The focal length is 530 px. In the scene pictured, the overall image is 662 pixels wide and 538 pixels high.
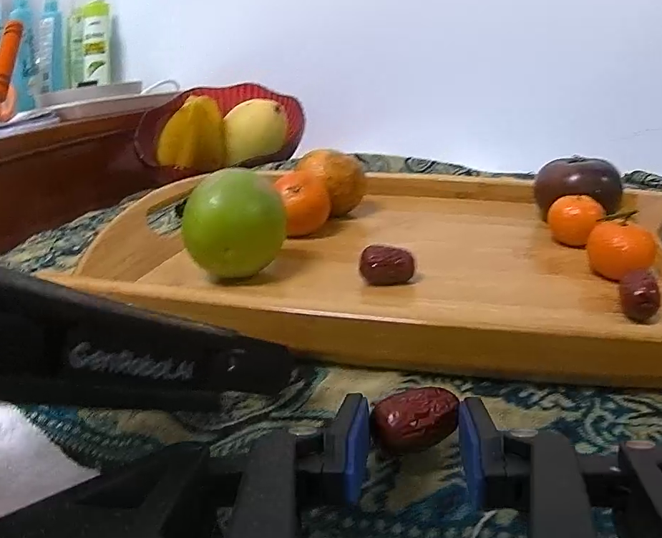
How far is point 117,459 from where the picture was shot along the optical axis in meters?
0.182

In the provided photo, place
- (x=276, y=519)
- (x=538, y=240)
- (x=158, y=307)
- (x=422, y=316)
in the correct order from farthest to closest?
1. (x=538, y=240)
2. (x=158, y=307)
3. (x=422, y=316)
4. (x=276, y=519)

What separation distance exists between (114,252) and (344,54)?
1.958ft

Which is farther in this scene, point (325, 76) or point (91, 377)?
point (325, 76)

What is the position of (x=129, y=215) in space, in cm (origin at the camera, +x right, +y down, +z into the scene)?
(-13.3, -3.5, 33.1)

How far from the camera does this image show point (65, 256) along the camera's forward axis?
39.7 centimetres

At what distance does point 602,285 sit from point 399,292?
0.359 ft

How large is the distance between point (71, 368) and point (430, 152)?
76.0 centimetres

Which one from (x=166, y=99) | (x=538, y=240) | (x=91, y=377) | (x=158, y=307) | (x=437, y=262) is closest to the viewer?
(x=91, y=377)

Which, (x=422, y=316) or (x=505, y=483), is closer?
(x=505, y=483)

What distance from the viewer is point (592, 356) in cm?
18.4

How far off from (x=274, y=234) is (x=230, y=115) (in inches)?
14.67

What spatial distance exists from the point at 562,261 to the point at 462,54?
54.1 centimetres

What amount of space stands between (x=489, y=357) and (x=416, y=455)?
0.057 m

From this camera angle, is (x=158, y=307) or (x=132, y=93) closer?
(x=158, y=307)

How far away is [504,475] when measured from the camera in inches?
3.62

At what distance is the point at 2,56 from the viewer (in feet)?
1.779

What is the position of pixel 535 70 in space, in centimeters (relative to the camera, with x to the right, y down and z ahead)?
(29.0, -29.4, 69.9)

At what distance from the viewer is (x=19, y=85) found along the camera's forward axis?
2.107 ft

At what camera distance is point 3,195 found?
50.2 cm

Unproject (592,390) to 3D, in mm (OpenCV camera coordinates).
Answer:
(105, 50, 194)

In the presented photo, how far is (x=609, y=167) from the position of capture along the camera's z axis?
334 mm

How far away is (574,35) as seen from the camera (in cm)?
66.2
